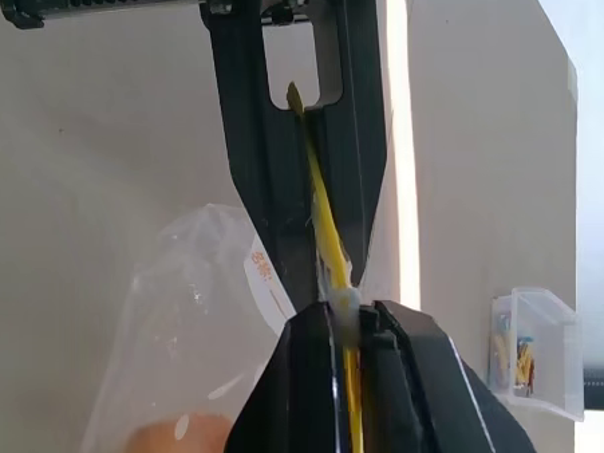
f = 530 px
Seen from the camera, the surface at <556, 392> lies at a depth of 51.8 cm.
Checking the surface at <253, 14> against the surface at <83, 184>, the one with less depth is the surface at <253, 14>.
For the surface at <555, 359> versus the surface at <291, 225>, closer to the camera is the surface at <291, 225>.
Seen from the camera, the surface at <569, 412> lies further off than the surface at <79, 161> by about 27.5 cm.
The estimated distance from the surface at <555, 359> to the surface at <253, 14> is 51.0 cm.
